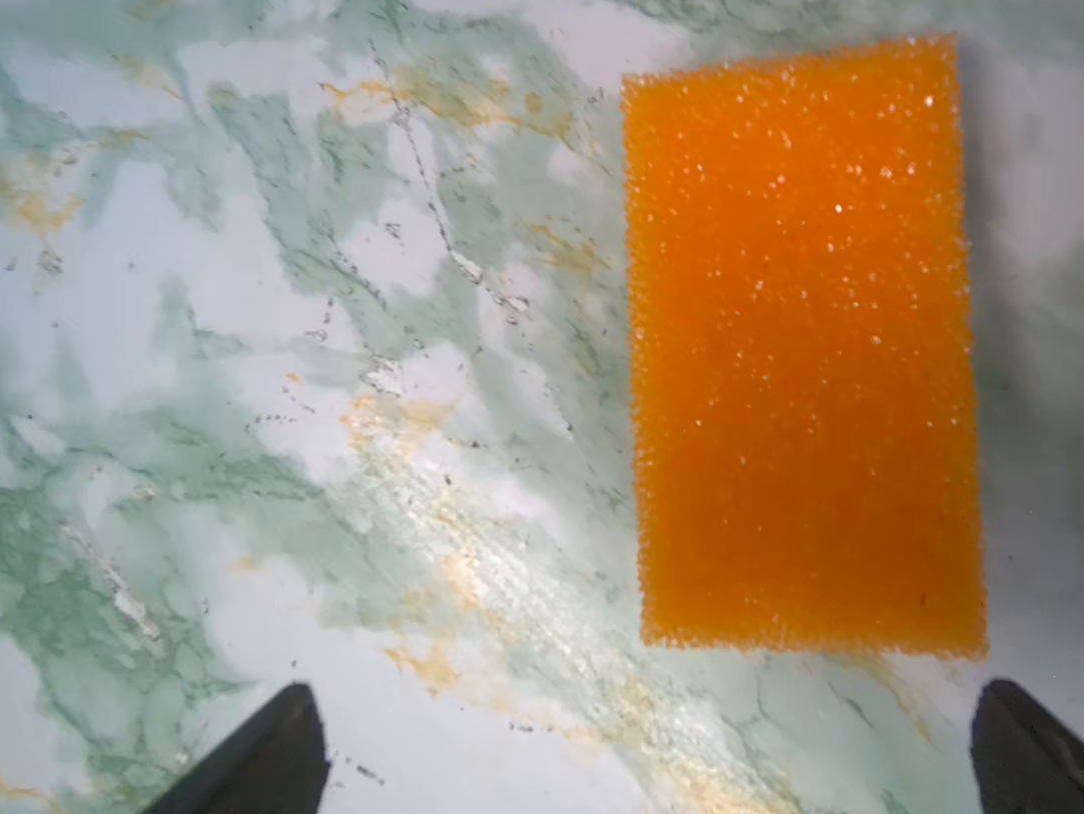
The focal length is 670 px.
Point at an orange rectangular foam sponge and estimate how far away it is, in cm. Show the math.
Pixel: (795, 174)
Edge pixels: (633, 362), (970, 346)
Size in pixels = √((970 − 633)² + (362 − 346)²) = 337 px
Real size ≈ 6.9 cm
Distance = focal length × real size ÷ size in pixels = 670 × 6.9 ÷ 337 = 13.7 cm
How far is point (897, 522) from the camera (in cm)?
13.6
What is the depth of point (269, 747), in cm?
8.6
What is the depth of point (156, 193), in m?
0.202
